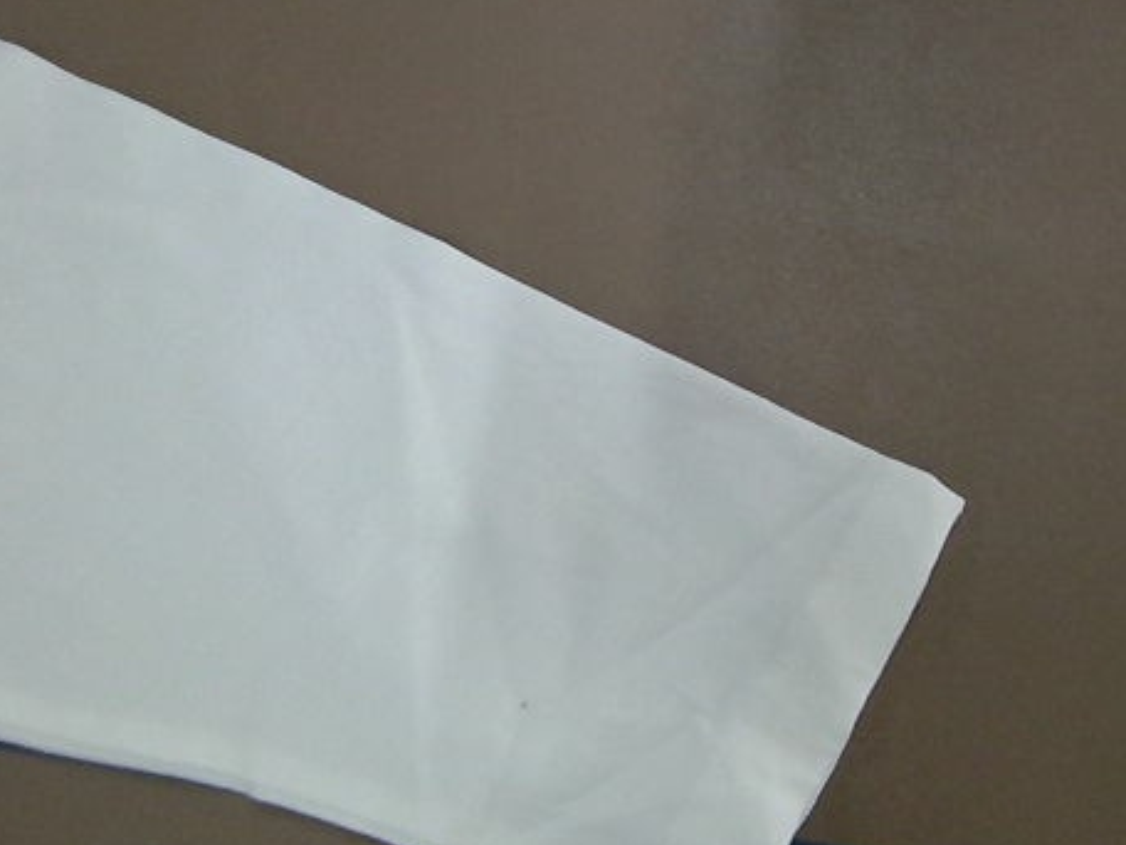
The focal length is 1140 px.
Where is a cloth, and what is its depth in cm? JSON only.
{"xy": [297, 515], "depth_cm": 28.9}
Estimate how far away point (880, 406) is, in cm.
29.2
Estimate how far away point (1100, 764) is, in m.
0.267
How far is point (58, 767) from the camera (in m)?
0.274
